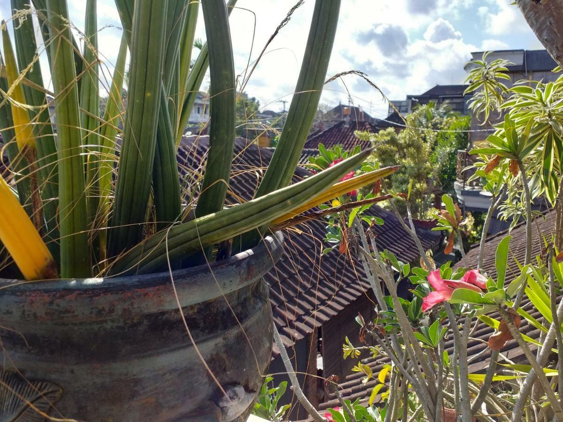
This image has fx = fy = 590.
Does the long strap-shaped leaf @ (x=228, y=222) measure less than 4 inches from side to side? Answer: Yes
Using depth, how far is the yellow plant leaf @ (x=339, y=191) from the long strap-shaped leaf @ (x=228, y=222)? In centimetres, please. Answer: The estimated distance from the long strap-shaped leaf @ (x=228, y=222) to the yellow plant leaf @ (x=339, y=191) is 18.4 centimetres.
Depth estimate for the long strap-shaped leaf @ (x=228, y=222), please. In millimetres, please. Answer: Relative to the camera, the long strap-shaped leaf @ (x=228, y=222) sits at a depth of 874 millimetres.
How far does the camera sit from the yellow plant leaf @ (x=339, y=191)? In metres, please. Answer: The depth of the yellow plant leaf @ (x=339, y=191) is 0.921 metres.
